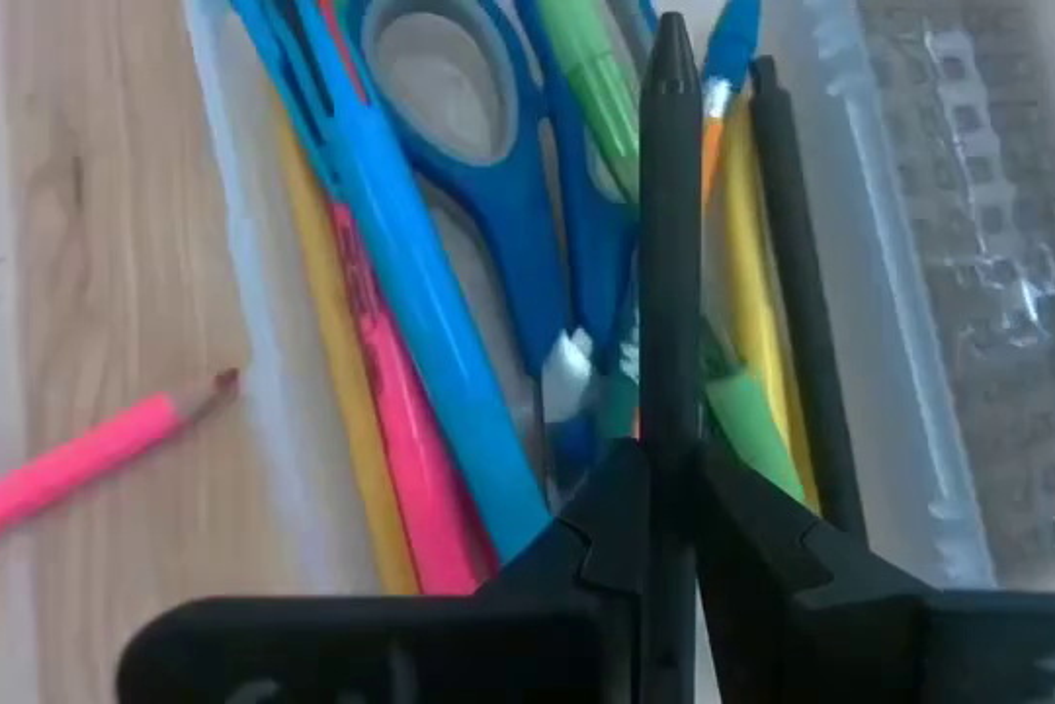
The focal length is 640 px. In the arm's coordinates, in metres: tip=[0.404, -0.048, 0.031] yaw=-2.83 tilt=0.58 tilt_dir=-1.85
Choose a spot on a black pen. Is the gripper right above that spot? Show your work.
Black pen: at (653, 419)
Going straight down, the gripper lands at: (583, 456)
Offset right in the image ≈ -0.007 m, ignoring height (the point only appears right of the landing spot because of the viewpoint)
Offset up in the image ≈ 0.008 m
Image right, in the arm's axes = (cos(yaw), sin(yaw)) = (cos(-2.83), sin(-2.83)) = (-0.952, -0.307)
Image up, in the arm's axes = (-sin(yaw), cos(yaw)) = (0.307, -0.952)
Move = offset right * image right + offset up * image up = -0.007 * (-0.952, -0.307) + 0.008 * (0.307, -0.952) = (0.009, -0.005) m
New position = tip + move = (0.404, -0.048) + (0.009, -0.005) = (0.413, -0.053) m
Length of the move = sqrt(0.009^2 + (-0.005)^2) = 0.010 m
Lined up (within 0.02 m)? 0.010 < 0.02, so yes
